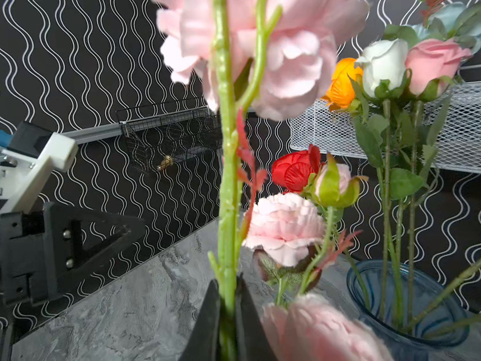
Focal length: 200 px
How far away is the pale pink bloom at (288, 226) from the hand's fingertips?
7.4 cm
